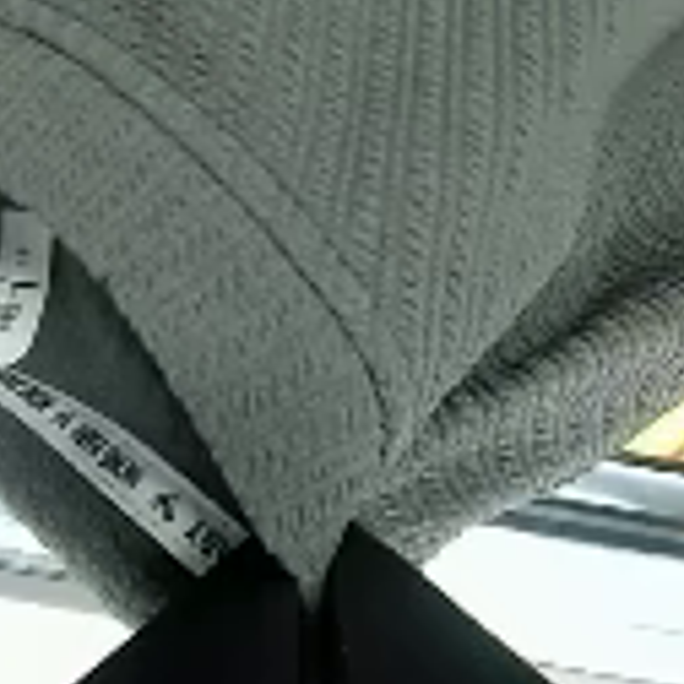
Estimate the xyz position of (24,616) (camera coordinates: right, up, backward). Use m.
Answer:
(-0.089, -0.077, -0.344)

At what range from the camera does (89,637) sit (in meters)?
0.344

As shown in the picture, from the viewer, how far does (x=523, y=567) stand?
13.36 inches

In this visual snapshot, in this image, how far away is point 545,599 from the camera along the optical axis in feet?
1.121

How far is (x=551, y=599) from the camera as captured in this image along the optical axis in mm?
342

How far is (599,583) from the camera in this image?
341mm

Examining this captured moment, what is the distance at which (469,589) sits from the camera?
34.0cm

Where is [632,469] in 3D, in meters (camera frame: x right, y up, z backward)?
(0.077, -0.034, -0.333)

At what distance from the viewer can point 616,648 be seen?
1.130 ft

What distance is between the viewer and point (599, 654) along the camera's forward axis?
34.5 centimetres

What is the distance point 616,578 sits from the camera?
34.0cm
